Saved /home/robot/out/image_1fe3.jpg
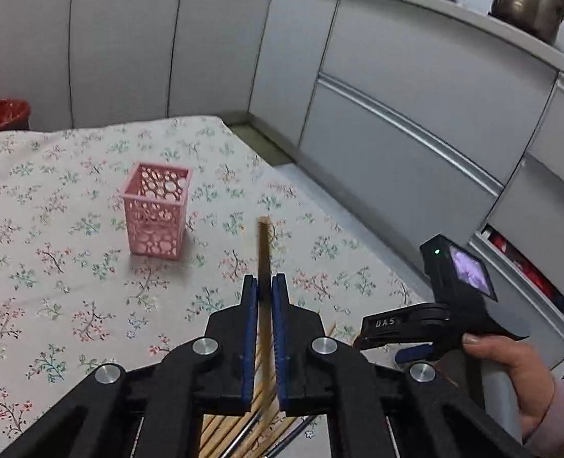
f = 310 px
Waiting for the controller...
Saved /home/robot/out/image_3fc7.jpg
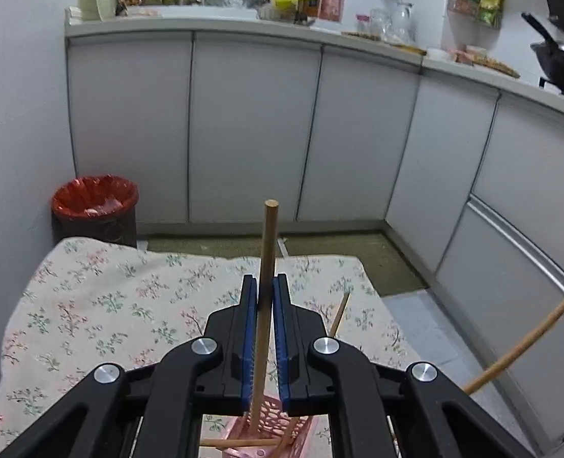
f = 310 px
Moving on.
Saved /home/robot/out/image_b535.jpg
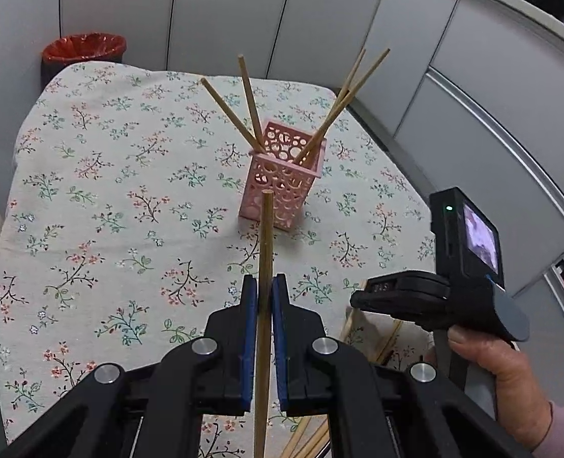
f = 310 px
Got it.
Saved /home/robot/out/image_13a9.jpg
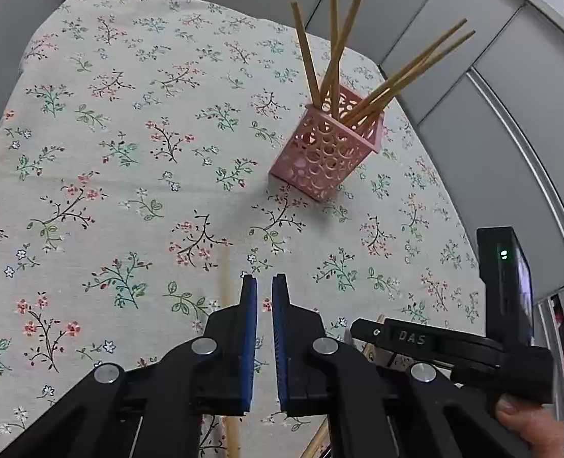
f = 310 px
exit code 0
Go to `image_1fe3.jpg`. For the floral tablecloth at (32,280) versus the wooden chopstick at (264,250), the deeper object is the floral tablecloth.
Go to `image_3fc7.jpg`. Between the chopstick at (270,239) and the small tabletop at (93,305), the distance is 438 mm.
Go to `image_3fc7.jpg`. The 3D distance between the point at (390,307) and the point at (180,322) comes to 760 mm.
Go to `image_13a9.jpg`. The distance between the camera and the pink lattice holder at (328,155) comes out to 292 mm.
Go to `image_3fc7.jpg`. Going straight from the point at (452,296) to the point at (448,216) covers 271 mm.
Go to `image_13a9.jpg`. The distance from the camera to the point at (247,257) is 278 mm.
